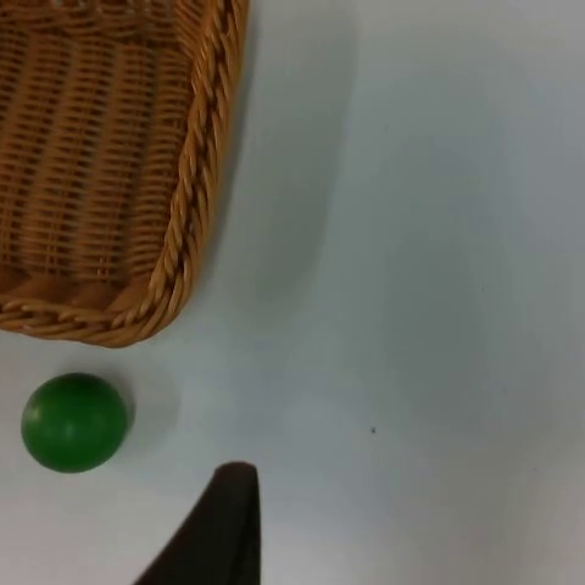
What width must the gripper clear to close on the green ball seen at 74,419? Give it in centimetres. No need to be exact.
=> 4 cm
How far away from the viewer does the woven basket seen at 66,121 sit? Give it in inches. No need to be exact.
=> 15 in
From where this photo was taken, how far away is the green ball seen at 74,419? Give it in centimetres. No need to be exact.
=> 32 cm
